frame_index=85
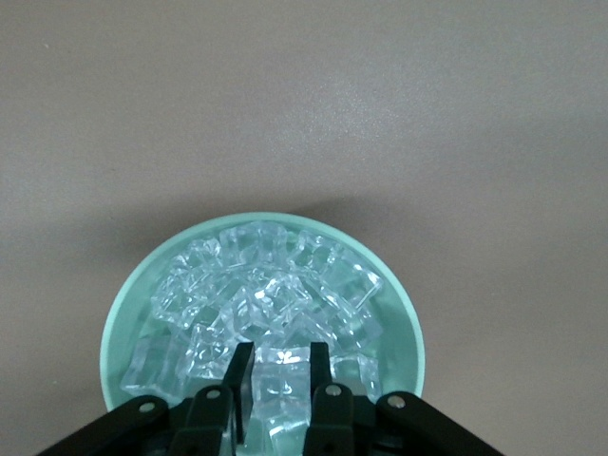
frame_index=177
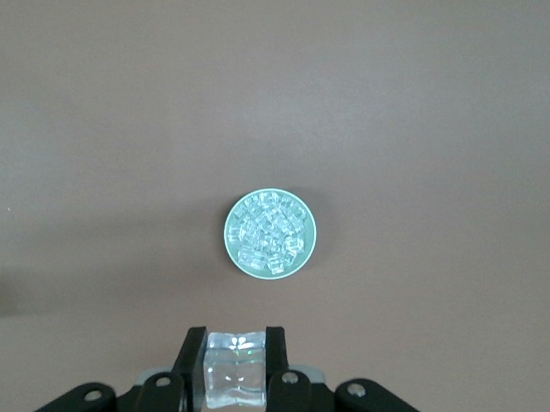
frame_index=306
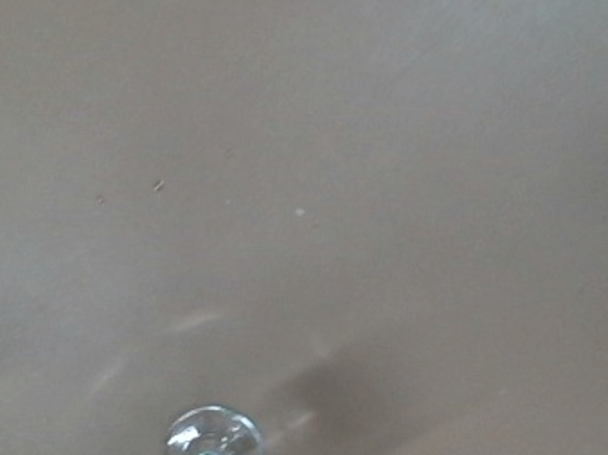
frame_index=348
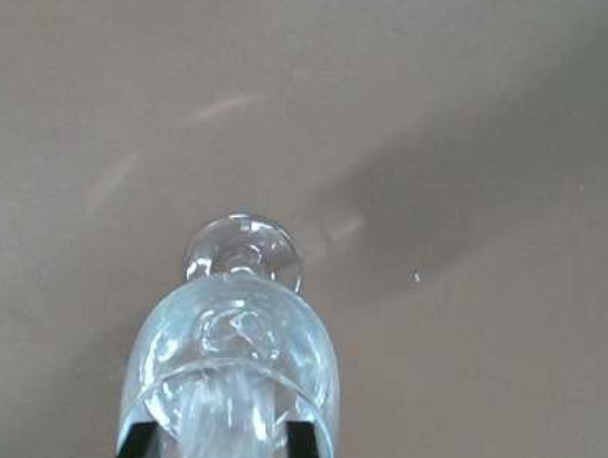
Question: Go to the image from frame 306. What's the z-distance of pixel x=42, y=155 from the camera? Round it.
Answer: 47 centimetres

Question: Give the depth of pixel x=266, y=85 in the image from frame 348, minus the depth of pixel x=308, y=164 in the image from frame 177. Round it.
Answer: -27 centimetres

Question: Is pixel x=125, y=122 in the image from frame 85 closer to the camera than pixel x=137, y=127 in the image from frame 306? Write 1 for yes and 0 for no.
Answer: 1

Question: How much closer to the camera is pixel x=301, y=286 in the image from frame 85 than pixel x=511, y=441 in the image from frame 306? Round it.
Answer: 29 centimetres

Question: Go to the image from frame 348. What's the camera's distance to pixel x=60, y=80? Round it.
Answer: 33 centimetres

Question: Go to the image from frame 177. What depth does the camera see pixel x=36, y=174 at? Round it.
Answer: 59 centimetres

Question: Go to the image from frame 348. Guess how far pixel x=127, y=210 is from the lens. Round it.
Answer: 35 centimetres

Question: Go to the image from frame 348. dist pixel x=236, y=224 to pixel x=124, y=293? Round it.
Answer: 8 centimetres

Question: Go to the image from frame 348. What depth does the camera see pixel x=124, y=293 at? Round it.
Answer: 36 centimetres

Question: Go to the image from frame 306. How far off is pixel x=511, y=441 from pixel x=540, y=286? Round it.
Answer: 11 centimetres

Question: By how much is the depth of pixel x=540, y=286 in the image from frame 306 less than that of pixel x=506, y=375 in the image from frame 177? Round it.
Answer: 22 centimetres

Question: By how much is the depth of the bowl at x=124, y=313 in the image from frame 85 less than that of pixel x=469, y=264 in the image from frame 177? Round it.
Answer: 49 centimetres

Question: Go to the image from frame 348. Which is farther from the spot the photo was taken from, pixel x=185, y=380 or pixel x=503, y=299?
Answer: Pixel x=503, y=299

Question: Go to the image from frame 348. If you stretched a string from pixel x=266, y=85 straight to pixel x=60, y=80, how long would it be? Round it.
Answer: 12 centimetres

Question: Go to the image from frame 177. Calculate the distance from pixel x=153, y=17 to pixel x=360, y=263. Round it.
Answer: 50 centimetres

